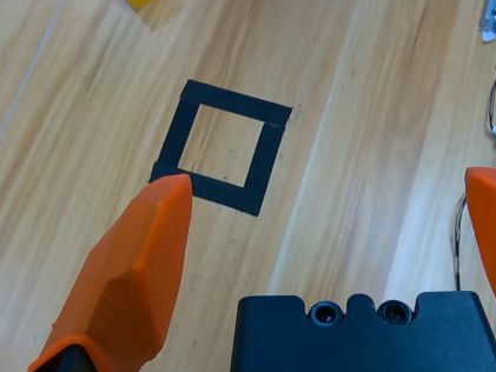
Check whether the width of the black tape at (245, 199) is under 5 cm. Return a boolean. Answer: False
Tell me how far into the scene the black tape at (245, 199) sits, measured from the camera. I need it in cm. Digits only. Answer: 40.0
